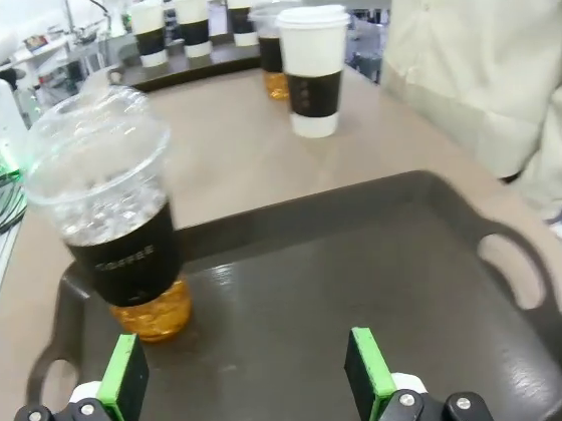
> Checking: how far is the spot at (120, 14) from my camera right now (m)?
2.139
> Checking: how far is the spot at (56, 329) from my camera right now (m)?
0.245
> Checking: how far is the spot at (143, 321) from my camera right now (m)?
0.237
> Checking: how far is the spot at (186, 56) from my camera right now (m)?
0.858
